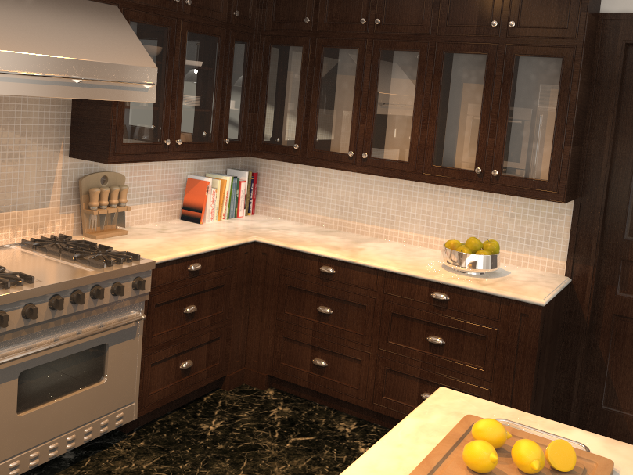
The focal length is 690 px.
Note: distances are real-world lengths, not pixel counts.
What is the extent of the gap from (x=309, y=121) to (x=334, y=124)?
176 millimetres

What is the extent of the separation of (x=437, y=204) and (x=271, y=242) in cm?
102

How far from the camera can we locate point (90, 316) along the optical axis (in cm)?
313

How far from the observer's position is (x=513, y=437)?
1.89 m

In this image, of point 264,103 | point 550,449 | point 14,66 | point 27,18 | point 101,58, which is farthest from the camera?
point 264,103

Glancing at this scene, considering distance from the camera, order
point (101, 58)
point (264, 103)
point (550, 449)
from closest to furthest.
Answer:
point (550, 449)
point (101, 58)
point (264, 103)

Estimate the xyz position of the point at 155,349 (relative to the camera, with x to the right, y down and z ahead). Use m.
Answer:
(-0.82, 0.56, 3.58)

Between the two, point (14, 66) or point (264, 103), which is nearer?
point (14, 66)

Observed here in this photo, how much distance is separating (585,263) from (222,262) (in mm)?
1989

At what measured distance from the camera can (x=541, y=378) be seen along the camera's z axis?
11.9ft

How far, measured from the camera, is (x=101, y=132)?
3.46 metres

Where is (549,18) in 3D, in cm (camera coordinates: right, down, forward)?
(118, -111, 342)

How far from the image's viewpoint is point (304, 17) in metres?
4.14

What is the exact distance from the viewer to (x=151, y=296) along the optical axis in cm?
348

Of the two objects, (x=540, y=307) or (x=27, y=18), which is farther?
(x=540, y=307)

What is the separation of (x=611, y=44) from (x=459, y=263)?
140 centimetres

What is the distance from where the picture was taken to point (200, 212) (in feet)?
14.2

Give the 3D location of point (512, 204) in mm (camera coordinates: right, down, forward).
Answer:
(1116, -189, 3946)

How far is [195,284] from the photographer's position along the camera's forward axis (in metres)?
3.76

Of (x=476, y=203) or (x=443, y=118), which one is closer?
(x=443, y=118)

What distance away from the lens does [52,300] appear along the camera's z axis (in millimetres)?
2870

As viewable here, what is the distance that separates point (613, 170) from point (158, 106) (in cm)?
248

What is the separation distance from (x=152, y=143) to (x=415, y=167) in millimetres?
1471
